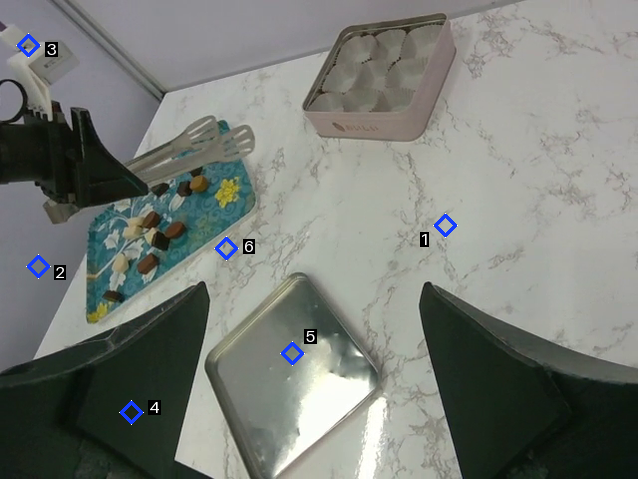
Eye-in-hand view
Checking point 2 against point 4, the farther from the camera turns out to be point 2.
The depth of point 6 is 24 in.
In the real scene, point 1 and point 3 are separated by 18 in, point to point.
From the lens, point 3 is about 14 in away.
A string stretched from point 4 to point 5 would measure 16 in.
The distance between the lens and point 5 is 19 in.
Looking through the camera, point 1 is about 18 in away.
